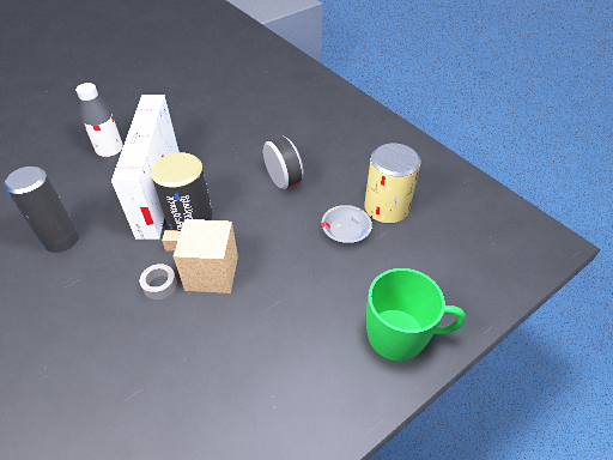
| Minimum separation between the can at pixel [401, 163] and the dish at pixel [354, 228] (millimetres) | 9 |
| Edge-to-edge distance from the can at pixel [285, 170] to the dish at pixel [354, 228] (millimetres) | 72 |
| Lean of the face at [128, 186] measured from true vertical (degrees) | 2 |
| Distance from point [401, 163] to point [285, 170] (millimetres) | 184 |
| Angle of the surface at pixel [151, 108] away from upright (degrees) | 90 |
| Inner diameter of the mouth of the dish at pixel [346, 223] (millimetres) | 70 |
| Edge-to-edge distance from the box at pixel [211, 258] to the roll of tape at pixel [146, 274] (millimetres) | 14 |
